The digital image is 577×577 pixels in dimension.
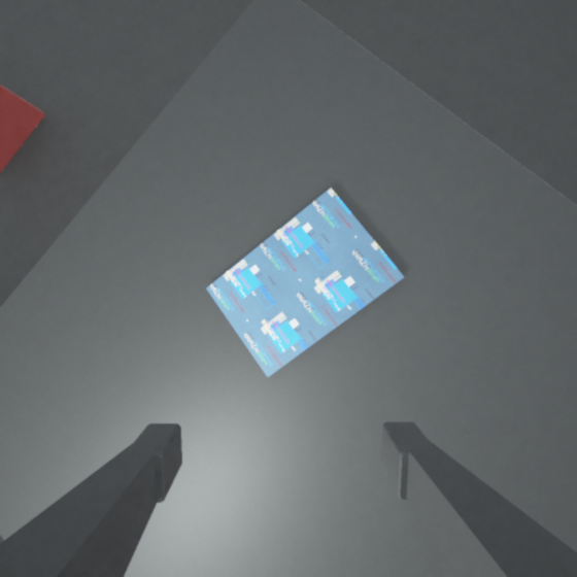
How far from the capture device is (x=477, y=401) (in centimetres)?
32.3

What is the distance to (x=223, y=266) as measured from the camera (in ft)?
1.271

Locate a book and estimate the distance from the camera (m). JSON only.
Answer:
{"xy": [303, 282], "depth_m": 0.357}

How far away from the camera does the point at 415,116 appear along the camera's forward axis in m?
0.350

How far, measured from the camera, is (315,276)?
35.4 centimetres

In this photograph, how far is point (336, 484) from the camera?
1.140 feet

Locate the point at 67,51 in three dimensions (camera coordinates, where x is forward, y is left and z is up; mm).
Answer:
(1358, 1050, 1128)

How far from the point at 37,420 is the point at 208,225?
0.395 metres

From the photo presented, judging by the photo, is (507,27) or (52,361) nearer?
(52,361)

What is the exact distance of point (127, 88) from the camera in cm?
128.7

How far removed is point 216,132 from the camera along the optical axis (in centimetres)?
39.8

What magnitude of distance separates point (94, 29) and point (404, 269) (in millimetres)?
1867

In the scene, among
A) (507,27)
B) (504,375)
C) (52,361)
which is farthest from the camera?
(507,27)

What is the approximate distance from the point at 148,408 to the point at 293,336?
231mm

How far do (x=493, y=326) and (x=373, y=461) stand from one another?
0.210 m

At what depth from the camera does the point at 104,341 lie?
1.366 ft

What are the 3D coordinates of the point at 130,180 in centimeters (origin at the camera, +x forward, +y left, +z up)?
(42.0, 23.2, 15.8)

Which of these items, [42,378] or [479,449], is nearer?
[479,449]
